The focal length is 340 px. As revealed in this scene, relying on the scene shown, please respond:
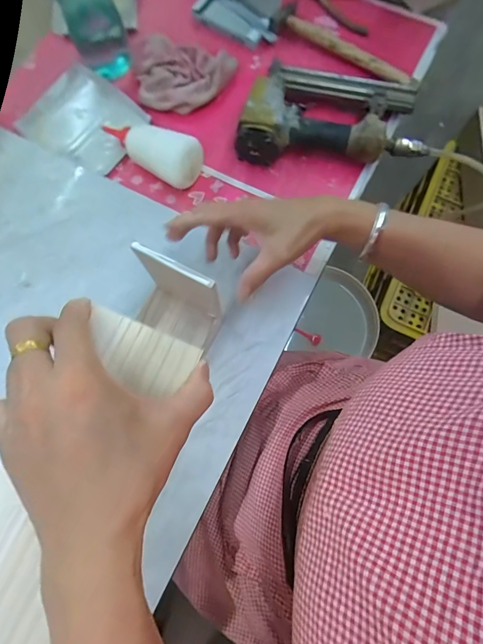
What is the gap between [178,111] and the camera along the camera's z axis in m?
0.512

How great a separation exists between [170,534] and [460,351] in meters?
0.332

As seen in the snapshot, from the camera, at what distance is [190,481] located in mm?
384

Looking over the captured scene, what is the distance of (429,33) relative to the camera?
59.9 cm

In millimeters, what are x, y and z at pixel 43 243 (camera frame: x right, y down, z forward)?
(-254, -100, 440)

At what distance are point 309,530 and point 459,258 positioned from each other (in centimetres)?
27.6

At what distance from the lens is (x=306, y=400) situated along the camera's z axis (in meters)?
0.422

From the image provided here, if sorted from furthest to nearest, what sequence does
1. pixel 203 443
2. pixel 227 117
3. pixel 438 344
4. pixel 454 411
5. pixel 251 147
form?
pixel 227 117 > pixel 251 147 > pixel 203 443 > pixel 438 344 > pixel 454 411

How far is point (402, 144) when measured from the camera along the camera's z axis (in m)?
0.454

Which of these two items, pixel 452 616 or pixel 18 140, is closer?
pixel 452 616

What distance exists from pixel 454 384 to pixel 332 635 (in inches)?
5.86

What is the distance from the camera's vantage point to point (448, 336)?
0.783 ft

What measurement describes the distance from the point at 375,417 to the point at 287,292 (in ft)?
0.775

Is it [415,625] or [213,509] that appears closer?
[415,625]

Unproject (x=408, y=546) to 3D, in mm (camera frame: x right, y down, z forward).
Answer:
(84, 114, 176)

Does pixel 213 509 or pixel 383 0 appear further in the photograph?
pixel 383 0

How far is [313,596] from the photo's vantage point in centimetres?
19.5

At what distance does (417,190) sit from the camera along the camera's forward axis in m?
1.010

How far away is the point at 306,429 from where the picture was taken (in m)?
0.391

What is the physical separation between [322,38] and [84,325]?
23.30 inches

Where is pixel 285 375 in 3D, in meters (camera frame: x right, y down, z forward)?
(0.061, 0.075, 0.482)

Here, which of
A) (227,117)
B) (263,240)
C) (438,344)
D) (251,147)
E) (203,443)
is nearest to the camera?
(438,344)

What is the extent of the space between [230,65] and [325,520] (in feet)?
1.984
